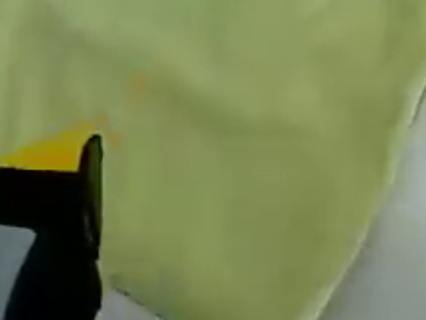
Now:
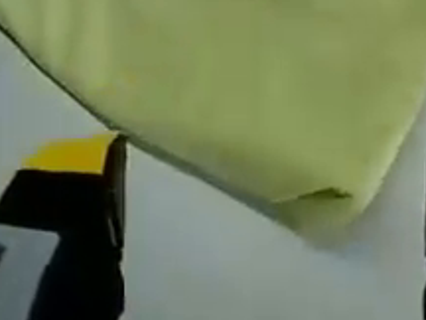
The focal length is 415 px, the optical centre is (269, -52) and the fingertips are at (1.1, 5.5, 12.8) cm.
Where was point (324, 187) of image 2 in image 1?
out of view
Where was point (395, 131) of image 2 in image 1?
[330, 277]
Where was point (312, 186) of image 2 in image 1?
out of view
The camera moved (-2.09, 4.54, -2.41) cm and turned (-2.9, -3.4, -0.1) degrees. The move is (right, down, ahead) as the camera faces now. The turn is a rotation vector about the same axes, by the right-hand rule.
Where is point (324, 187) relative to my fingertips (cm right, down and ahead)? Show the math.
Match in image 1: out of view, so can't triangulate
Depth by eye ≈ 14.2 cm
Right of the camera ≈ 2.1 cm
Down from the camera ≈ 9.3 cm
From the fingertips = (right, down, depth) - fingertips = (2.1, 9.3, 14.2) - (1.1, 5.5, 12.8) = (1.0, 3.8, 1.4) cm
Would the fingertips close on that exact spot? no
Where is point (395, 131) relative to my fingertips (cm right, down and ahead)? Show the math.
Match in image 1: (330, 277)
Lens distortion: too large to triangulate
Depth by eye ≈ 15.4 cm
Right of the camera ≈ 5.2 cm
Down from the camera ≈ 7.5 cm
From the fingertips = (right, down, depth) - fingertips = (5.2, 7.5, 15.4) - (1.1, 5.5, 12.8) = (4.1, 2.0, 2.6) cm
Would the fingertips close on that exact spot? no
